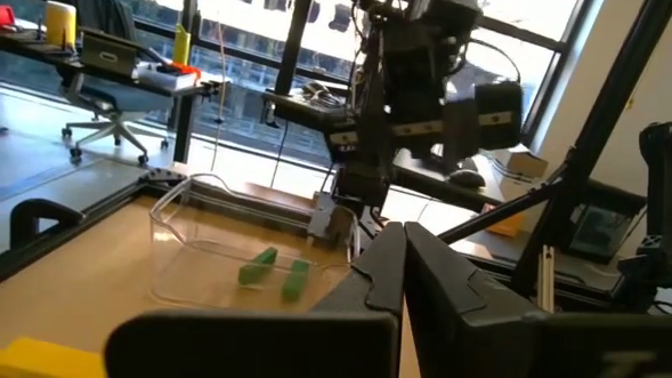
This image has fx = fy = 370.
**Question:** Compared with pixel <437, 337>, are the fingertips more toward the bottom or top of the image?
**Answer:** Top.

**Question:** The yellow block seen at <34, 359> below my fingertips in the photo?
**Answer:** Yes.

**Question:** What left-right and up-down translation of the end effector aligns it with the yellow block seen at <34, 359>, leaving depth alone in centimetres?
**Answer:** Left 31.2 cm, down 21.3 cm.

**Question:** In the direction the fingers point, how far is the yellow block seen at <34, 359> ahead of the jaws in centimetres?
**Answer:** 15.7 cm.

